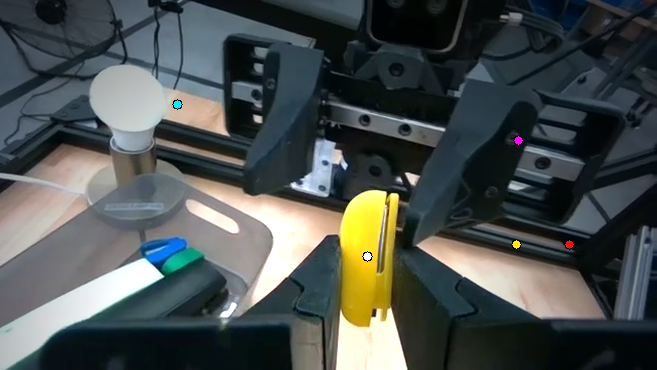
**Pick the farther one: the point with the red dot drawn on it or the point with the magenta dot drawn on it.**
The point with the red dot drawn on it is deeper.

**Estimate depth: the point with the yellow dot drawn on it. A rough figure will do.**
The point with the yellow dot drawn on it sits about 46 cm away.

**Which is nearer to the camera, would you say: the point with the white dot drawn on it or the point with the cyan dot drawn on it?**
The point with the white dot drawn on it is in front.

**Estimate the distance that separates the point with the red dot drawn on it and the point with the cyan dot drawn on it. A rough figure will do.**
Estimated: 63 cm.

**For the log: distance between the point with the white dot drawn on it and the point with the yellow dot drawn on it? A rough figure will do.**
Estimated: 45 cm.

